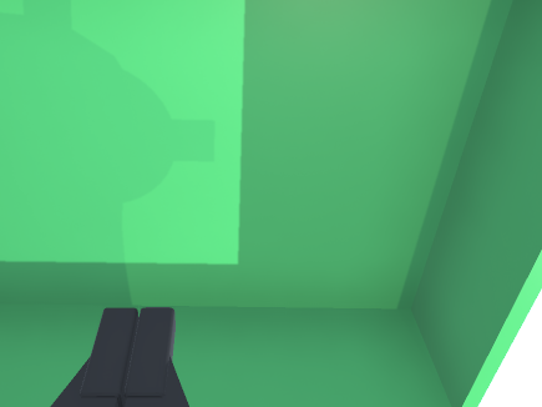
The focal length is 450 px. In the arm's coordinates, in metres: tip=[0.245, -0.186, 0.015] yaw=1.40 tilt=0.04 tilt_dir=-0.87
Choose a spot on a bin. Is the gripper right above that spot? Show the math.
Bin: at (161, 149)
Where the gripper would land: (175, 152)
Offset right in the picture ≈ -0.005 m
Offset up in the picture ≈ 0.001 m
Picture right, in the arm's axes = (cos(yaw), sin(yaw)) = (cos(1.40), sin(1.40)) = (0.170, 0.985)
Picture up, in the arm's axes = (-sin(yaw), cos(yaw)) = (-0.985, 0.170)
Move = offset right × picture right + offset up × picture up = -0.005 × (0.170, 0.985) + 0.001 × (-0.985, 0.170) = (-0.002, -0.005) m
Target = tip + move = (0.245, -0.186) + (-0.002, -0.005) = (0.243, -0.191) m
Length of the move = √((-0.002)² + (-0.005)²) = 0.005 m
Lined up (within 0.02 m)? 0.005 < 0.02, so yes
